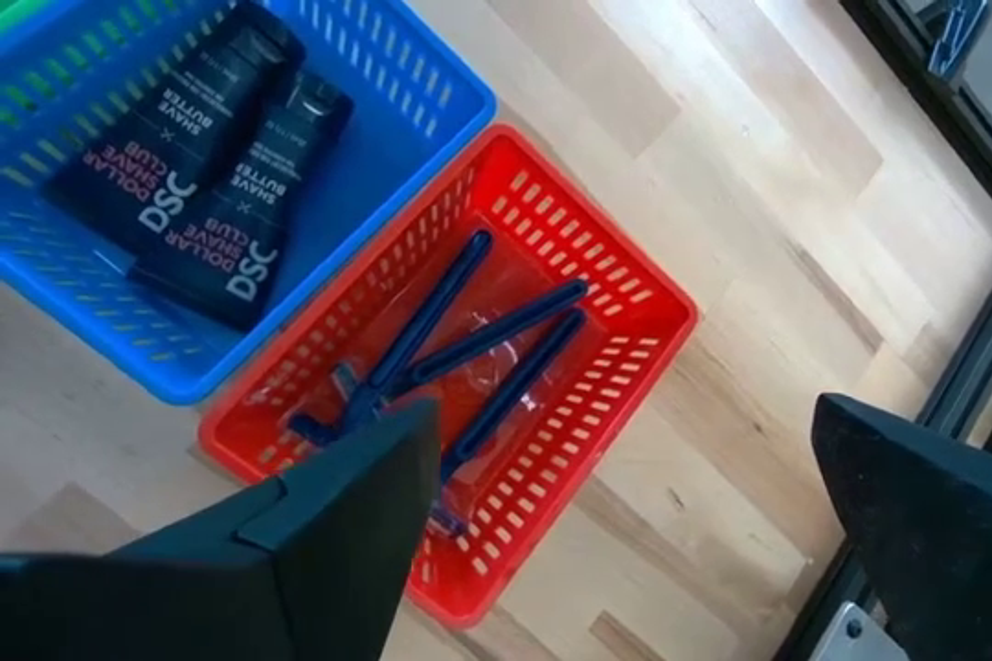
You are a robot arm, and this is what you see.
remaining TCP advance to the blue bin at column 377, row 169?
a: 744mm
b: 173mm
c: 457mm
d: 281mm
=> b
remaining TCP advance to the red bin at column 550, row 441?
a: 130mm
b: 70mm
=> a
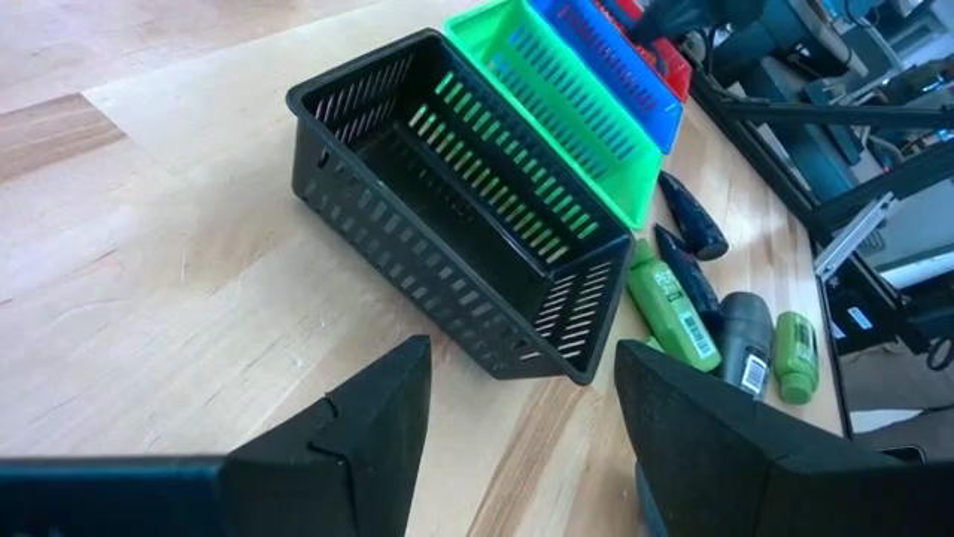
remaining TCP advance to the black bin at column 446, row 224?
a: 168mm
b: 16mm
c: 77mm
d: 35mm
=> a
